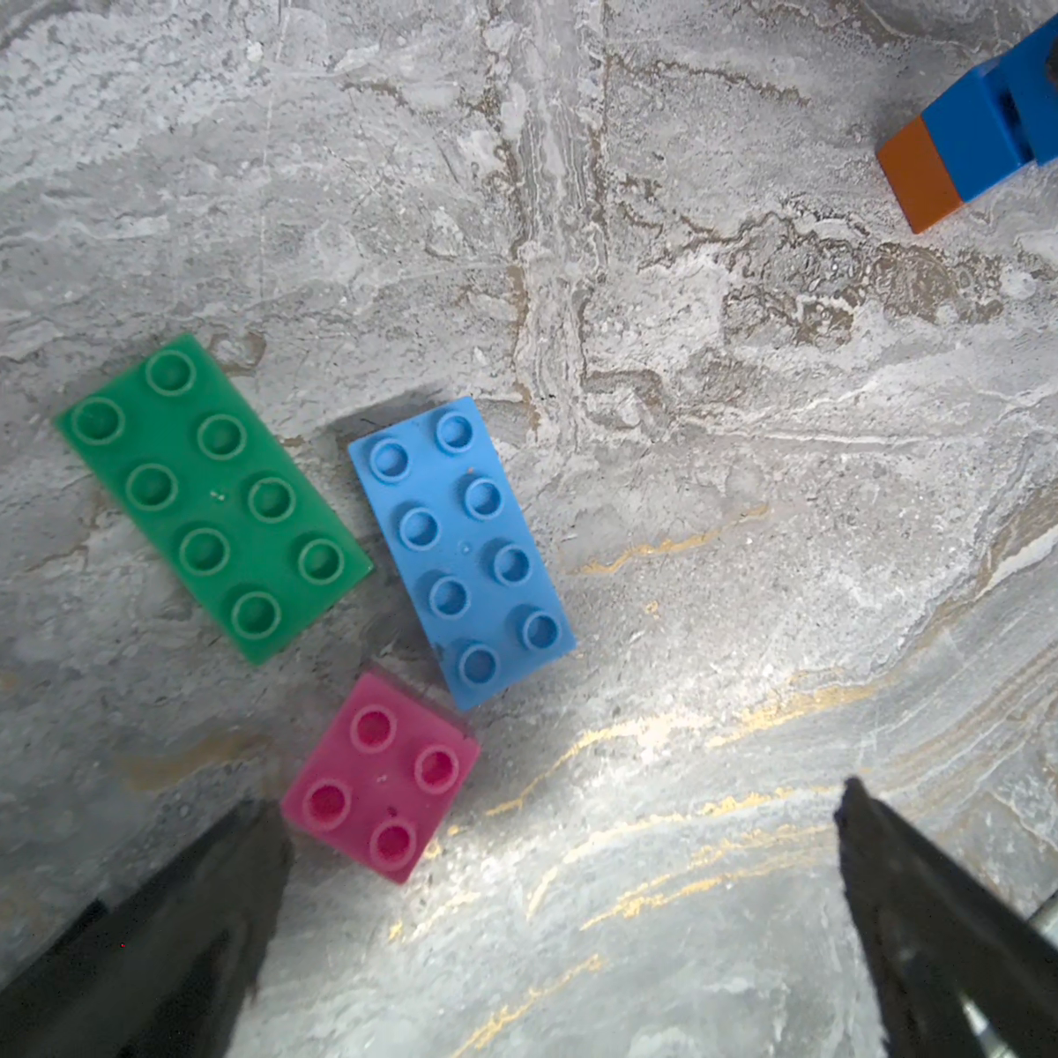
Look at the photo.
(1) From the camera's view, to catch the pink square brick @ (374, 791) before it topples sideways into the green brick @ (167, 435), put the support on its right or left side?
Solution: left
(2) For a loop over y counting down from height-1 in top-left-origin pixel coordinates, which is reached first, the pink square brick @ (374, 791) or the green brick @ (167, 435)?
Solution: the pink square brick
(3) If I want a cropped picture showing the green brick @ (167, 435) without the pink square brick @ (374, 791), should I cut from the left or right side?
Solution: right
